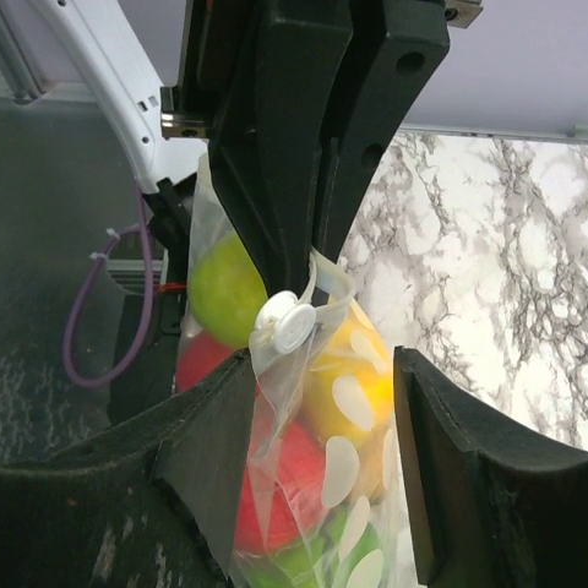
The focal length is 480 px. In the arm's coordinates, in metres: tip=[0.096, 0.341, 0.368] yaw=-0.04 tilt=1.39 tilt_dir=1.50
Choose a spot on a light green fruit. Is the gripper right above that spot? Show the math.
Light green fruit: at (226, 290)
Going straight down, the gripper lands at: (310, 417)
Error right in the picture ≈ -0.045 m
Error up in the picture ≈ 0.072 m
Picture right, in the arm's axes = (cos(yaw), sin(yaw)) = (cos(-0.04), sin(-0.04)) = (0.999, -0.040)
Picture up, in the arm's axes = (-sin(yaw), cos(yaw)) = (0.040, 0.999)
Move = error right * picture right + error up * picture up = -0.045 * (0.999, -0.040) + 0.072 * (0.040, 0.999) = (-0.042, 0.074) m
New position = tip + move = (0.096, 0.341) + (-0.042, 0.074) = (0.054, 0.415) m
Length of the move = sqrt((-0.042)^2 + 0.074^2) = 0.085 m
Lined up (within 0.02 m)? 0.085 >= 0.02, so no
